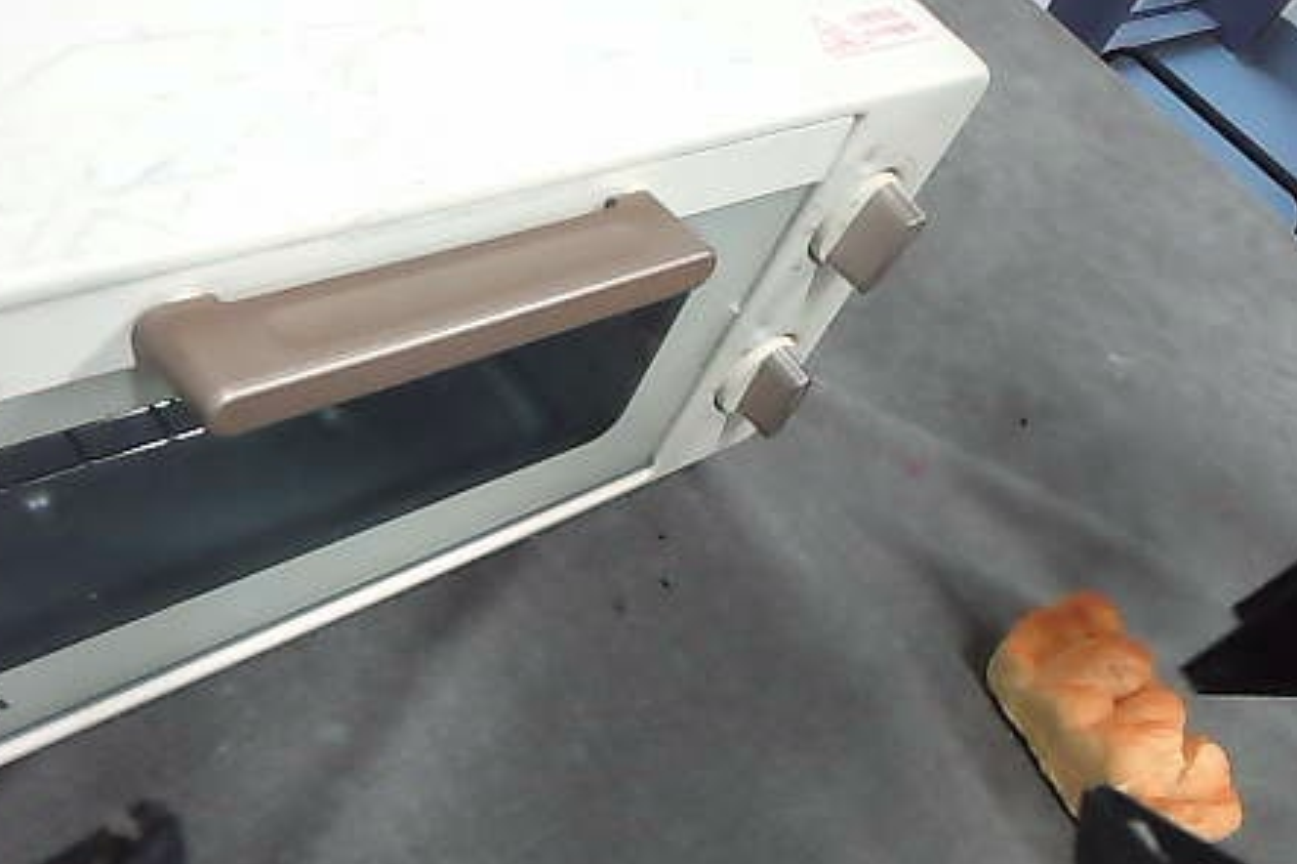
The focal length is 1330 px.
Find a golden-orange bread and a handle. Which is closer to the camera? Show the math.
Golden-orange bread: at (1070, 675), depth ~ 49.8 cm
Handle: at (323, 344), depth ~ 25.3 cm
Compare the depths: 25.3 < 49.8
Answer: handle
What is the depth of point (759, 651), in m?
0.504
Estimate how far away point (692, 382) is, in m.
0.460
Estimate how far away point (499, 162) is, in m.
0.288
